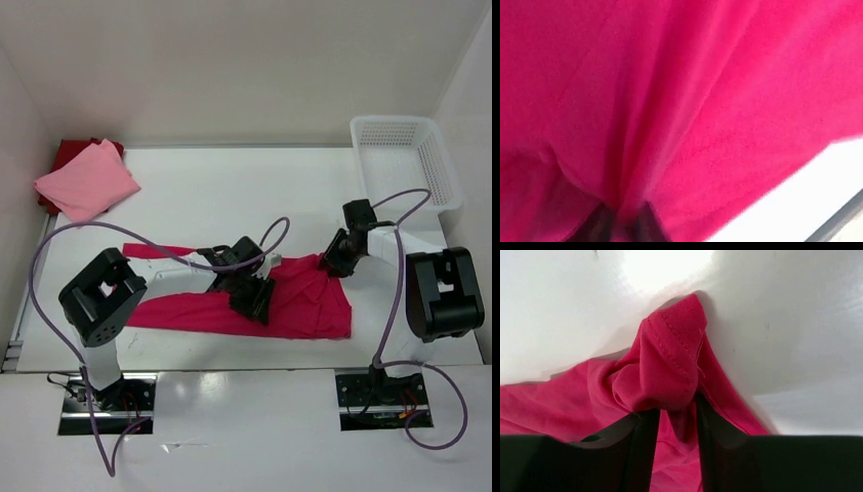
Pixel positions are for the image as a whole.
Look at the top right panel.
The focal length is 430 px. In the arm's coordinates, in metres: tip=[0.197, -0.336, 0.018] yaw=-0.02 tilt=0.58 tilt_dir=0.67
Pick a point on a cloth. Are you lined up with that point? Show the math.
Cloth: at (620, 59)
Spot straight below the gripper: (623, 208)
Offset right in the picture ≈ 0.001 m
Offset up in the picture ≈ 0.052 m
Picture right, in the arm's axes = (cos(yaw), sin(yaw)) = (cos(-0.02), sin(-0.02)) = (1.000, -0.020)
Picture up, in the arm's axes = (-sin(yaw), cos(yaw)) = (0.020, 1.000)
Move = offset right × picture right + offset up × picture up = 0.001 × (1.000, -0.020) + 0.052 × (0.020, 1.000) = (0.002, 0.052) m
Goal = tip + move = (0.197, -0.336) + (0.002, 0.052) = (0.199, -0.284) m
Length of the move = √(0.002² + 0.052²) = 0.052 m
Lined up (within 0.02 m)? 0.052 ≥ 0.02, so no
